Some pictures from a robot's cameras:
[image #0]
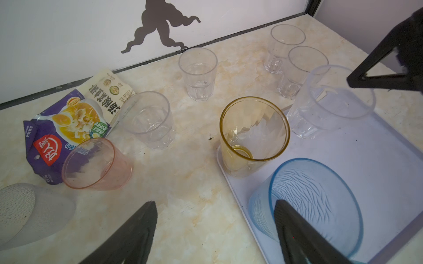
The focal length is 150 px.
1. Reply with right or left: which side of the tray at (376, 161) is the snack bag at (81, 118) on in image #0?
Left.
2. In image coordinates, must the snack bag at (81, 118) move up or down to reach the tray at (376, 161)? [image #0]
Down.
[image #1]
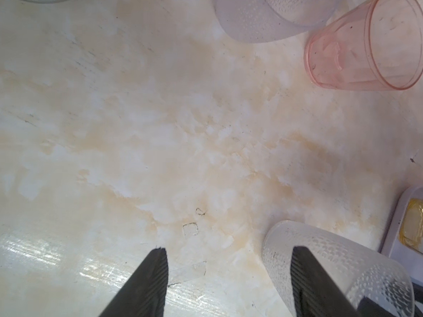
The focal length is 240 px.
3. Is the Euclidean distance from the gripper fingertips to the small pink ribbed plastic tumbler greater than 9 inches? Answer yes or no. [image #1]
No.
